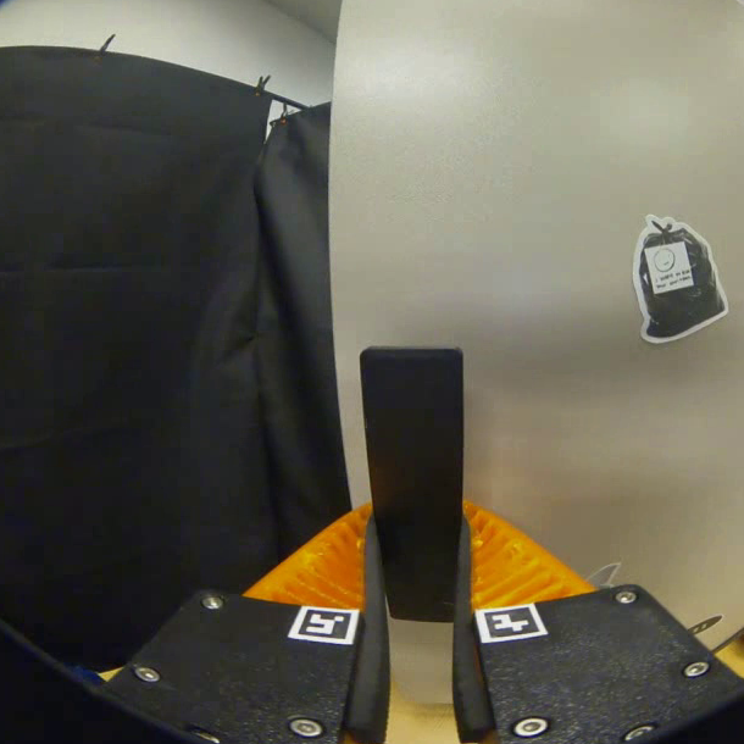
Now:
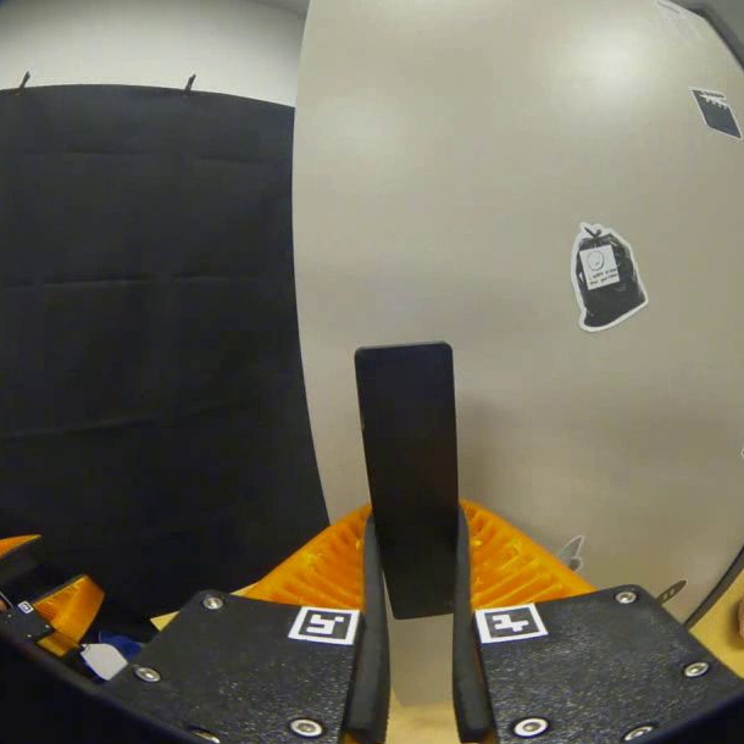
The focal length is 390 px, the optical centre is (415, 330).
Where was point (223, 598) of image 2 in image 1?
on the gripper
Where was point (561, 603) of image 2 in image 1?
on the gripper
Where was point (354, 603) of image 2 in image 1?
on the gripper
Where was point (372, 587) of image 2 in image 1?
on the gripper
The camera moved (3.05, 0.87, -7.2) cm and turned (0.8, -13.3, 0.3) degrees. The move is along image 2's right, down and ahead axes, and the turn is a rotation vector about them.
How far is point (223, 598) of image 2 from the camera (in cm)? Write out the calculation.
Same point in image 1: it moves with the camera, so can't triangulate
Depth ≈ 6.5 cm
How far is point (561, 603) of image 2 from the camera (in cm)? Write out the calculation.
Same point in image 1: it moves with the camera, so can't triangulate
Depth ≈ 6.7 cm
